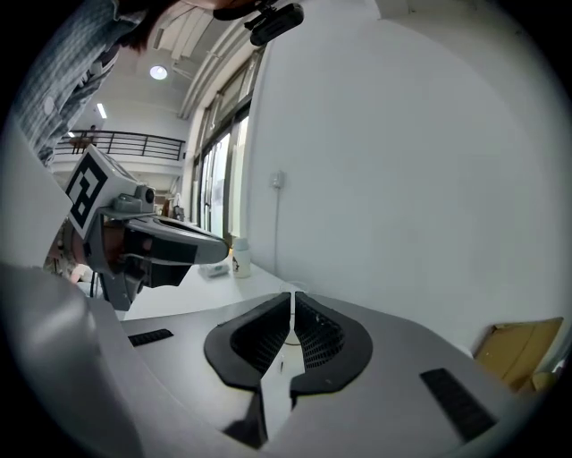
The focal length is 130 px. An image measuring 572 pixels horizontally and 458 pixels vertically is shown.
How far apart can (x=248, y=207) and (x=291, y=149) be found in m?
0.472

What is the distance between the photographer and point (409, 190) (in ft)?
1.140

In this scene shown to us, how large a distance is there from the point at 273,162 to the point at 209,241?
72.8cm

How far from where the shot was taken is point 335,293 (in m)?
0.529

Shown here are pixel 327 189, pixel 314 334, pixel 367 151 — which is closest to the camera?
pixel 314 334

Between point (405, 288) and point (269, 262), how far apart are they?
0.681 m

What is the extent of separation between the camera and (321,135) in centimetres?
53.5

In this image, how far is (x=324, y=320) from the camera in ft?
0.227

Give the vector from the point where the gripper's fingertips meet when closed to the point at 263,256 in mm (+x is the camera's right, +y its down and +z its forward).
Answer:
(-167, 127, 725)

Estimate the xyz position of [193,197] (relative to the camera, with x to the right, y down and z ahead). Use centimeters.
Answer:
(-261.5, -82.0, 313.3)

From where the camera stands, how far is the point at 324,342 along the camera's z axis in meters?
0.066

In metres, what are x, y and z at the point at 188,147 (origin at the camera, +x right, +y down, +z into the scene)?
(-2.819, -2.214, 2.858)

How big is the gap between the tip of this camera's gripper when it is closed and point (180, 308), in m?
0.444

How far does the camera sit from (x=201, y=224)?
8.750 ft

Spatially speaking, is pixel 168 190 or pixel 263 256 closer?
pixel 263 256

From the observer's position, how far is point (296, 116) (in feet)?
2.008

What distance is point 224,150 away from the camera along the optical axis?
1806mm

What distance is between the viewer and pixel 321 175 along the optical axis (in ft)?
1.815

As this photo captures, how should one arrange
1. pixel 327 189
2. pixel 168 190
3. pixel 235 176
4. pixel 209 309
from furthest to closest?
pixel 168 190
pixel 235 176
pixel 327 189
pixel 209 309

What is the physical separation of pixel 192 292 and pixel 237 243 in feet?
0.869

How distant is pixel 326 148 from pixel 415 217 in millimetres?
436

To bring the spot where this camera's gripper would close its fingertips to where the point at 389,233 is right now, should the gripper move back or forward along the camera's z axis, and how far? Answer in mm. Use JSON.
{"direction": "forward", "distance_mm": 293}

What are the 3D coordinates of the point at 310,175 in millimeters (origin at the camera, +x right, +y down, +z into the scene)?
(90, -236, 588)

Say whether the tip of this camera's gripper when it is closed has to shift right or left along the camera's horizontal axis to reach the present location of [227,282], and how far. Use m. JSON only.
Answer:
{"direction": "left", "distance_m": 0.262}

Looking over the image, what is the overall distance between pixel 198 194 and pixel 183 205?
988mm

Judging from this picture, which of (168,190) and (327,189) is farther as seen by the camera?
(168,190)
